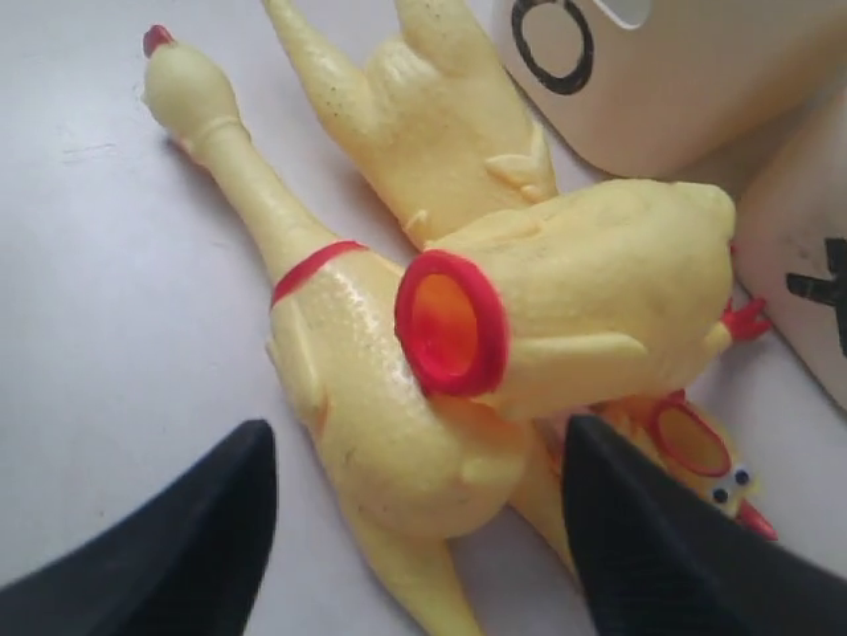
What translation of the gripper, in its own frame, lands the fingertips on the small rubber chicken at pixel (433,122)?
0.9 cm to the right, then 3.9 cm up, then 21.5 cm forward.
